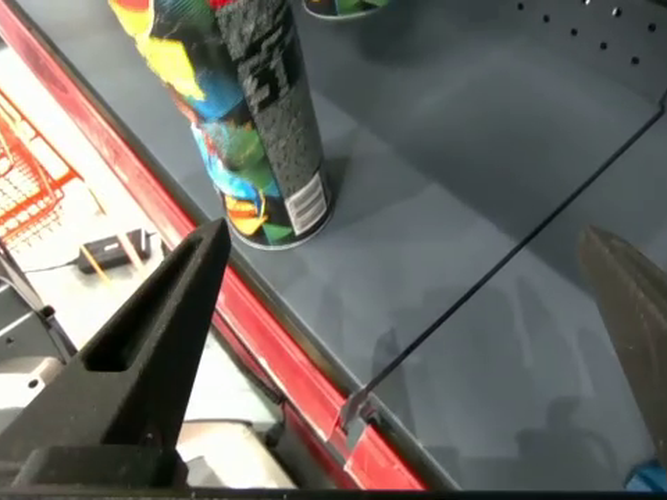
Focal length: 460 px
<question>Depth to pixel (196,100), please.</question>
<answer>180 millimetres</answer>
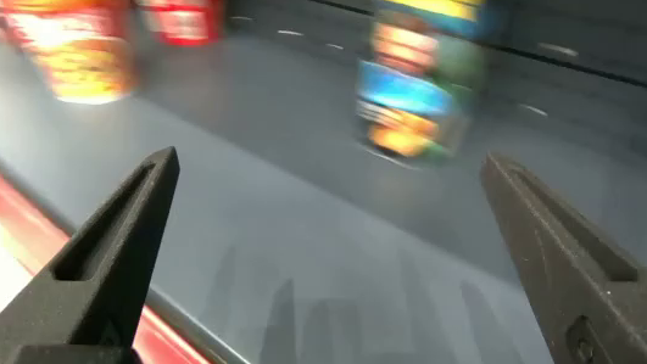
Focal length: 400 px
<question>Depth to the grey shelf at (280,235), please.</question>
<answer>257 millimetres</answer>
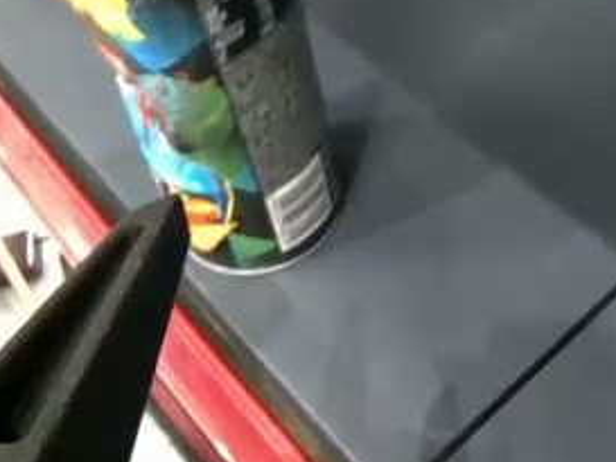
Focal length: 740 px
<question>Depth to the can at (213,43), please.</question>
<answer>191 millimetres</answer>
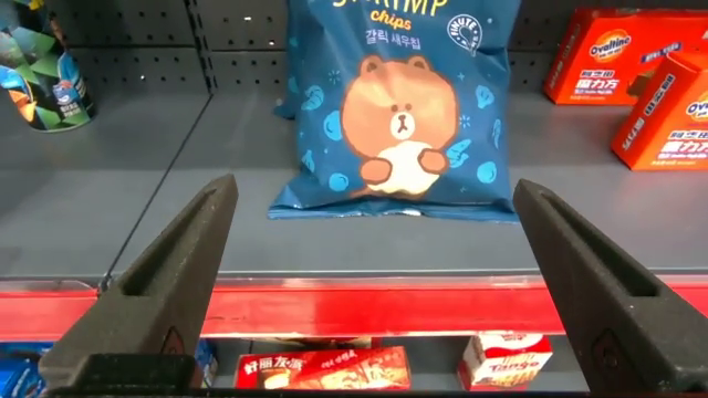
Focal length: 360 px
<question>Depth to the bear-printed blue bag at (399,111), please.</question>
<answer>251 millimetres</answer>
